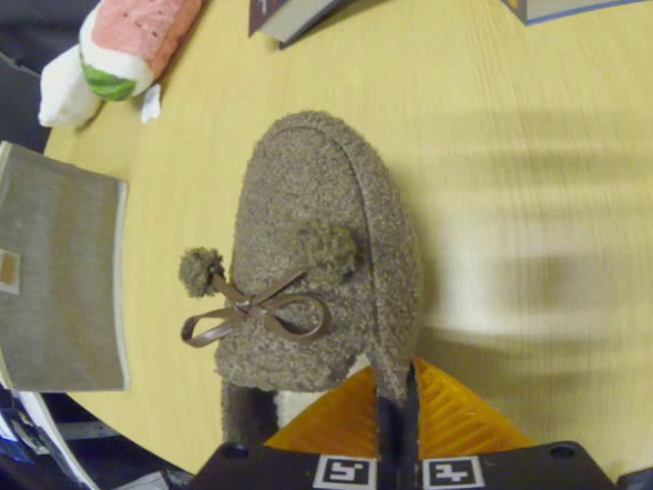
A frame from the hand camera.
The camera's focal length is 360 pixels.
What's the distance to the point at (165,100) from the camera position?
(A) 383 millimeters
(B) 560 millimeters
(A) 383 millimeters
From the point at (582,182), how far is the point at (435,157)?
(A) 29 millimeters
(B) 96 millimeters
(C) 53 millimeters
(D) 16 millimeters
(B) 96 millimeters
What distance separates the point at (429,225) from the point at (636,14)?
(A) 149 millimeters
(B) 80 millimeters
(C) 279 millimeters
(C) 279 millimeters
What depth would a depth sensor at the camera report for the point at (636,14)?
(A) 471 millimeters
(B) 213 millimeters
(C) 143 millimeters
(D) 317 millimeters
(C) 143 millimeters
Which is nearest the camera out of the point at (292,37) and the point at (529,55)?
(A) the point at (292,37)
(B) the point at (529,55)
(B) the point at (529,55)
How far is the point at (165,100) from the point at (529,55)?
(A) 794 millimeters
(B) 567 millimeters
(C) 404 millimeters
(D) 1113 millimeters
(C) 404 millimeters
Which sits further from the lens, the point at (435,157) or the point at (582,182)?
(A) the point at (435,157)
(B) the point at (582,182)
(A) the point at (435,157)
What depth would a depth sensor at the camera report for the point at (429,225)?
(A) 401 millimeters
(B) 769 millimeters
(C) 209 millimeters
(C) 209 millimeters
